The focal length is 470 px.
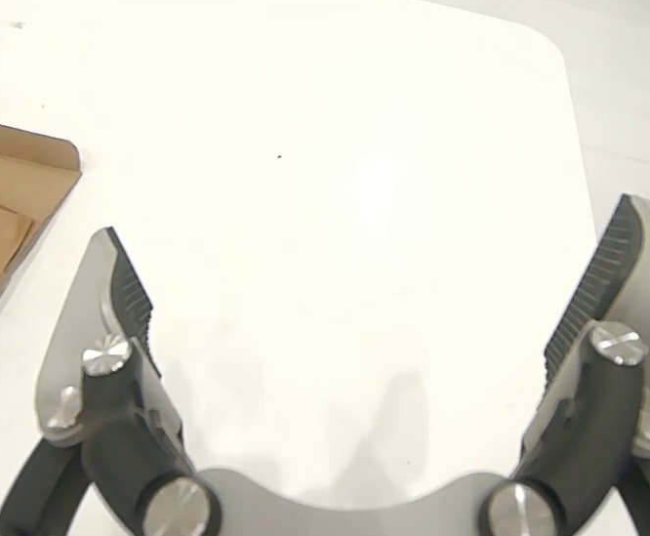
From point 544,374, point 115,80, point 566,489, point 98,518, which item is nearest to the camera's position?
point 566,489

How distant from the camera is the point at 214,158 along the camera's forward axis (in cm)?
31.9

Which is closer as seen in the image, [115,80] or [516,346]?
[516,346]

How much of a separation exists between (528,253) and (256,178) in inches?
7.43

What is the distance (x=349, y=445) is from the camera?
24.1cm

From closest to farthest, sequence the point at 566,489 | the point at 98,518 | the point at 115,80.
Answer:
the point at 566,489 → the point at 98,518 → the point at 115,80

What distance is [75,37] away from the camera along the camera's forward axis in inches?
14.30

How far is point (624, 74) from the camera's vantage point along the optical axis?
65.23 inches

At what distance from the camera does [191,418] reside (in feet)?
0.78

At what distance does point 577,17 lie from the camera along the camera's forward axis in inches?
71.81

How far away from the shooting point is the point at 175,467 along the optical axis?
0.246 feet

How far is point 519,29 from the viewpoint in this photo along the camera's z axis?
0.44m

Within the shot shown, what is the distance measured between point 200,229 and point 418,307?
0.459 feet

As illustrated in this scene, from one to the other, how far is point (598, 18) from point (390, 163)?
2.15m

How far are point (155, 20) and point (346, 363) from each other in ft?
1.09

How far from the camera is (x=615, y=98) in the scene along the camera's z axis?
158.9cm

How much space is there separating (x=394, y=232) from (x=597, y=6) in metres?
2.29

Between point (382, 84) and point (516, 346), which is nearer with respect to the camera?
point (516, 346)

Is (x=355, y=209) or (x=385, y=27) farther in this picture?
(x=385, y=27)

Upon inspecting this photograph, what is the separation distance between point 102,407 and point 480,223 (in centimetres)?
28.1

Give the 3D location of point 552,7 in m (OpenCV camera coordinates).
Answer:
(1.009, -1.126, 1.840)

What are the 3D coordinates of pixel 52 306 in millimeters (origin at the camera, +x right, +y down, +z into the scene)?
(-144, 21, 257)

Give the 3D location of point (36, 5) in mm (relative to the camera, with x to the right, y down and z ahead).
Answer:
(-252, -227, 378)
